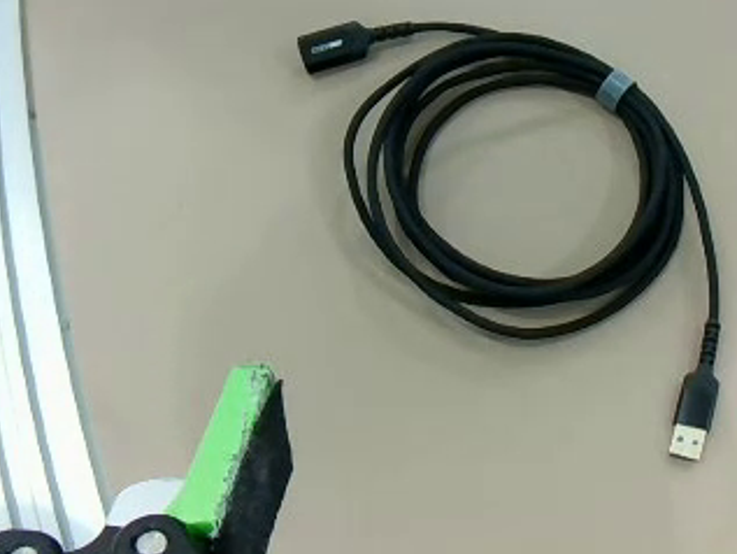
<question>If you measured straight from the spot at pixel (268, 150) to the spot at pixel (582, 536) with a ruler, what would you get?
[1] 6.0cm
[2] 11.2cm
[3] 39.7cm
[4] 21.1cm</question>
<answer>[4]</answer>
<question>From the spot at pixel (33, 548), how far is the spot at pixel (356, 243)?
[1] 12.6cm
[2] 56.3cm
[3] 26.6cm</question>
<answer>[3]</answer>
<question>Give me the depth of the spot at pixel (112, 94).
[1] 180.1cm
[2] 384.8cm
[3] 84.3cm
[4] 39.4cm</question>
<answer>[4]</answer>
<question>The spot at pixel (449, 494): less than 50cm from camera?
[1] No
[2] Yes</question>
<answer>[2]</answer>
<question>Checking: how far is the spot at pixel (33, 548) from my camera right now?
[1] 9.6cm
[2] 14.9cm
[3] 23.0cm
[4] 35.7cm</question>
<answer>[1]</answer>
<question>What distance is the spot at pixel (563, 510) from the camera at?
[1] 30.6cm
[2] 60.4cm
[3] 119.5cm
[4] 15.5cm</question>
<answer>[1]</answer>
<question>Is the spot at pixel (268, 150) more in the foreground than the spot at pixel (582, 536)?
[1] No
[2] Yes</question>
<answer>[1]</answer>
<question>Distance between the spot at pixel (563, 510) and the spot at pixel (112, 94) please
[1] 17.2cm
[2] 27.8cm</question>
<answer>[2]</answer>
